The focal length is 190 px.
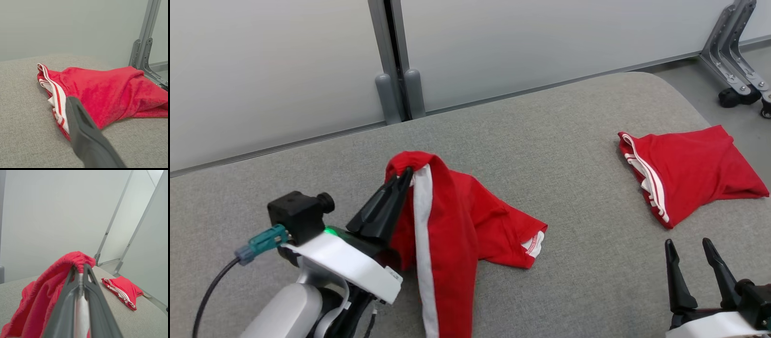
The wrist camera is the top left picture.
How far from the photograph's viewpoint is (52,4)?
0.717 m

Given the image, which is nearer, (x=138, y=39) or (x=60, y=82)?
(x=60, y=82)

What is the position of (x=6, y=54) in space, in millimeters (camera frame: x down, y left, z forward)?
(-117, 311, 728)

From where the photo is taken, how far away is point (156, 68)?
1219mm

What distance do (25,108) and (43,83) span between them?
5.3cm

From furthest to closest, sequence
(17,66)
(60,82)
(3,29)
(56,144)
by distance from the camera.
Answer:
1. (3,29)
2. (17,66)
3. (60,82)
4. (56,144)

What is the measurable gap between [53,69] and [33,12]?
0.396 metres

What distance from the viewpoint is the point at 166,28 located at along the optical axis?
108.6 cm

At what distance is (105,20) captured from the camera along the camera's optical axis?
2.891 ft

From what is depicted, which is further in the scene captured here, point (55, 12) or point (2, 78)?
point (55, 12)

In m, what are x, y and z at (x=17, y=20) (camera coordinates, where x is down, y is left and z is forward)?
(-0.244, 0.247, 0.677)

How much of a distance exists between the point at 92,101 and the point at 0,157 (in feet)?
0.465

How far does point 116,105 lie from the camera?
11.06 inches

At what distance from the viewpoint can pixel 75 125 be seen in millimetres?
90

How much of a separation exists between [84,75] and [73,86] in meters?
0.039

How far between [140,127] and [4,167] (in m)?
0.182

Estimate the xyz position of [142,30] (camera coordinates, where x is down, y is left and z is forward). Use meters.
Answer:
(-0.259, -0.273, 1.015)

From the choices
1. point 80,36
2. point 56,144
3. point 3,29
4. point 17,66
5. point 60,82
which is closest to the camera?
point 56,144

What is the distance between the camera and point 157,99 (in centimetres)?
30.8

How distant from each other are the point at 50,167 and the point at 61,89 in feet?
0.353

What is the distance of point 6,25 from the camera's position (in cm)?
66.7

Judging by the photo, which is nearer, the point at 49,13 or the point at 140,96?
the point at 140,96

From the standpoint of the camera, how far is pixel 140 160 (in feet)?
0.772
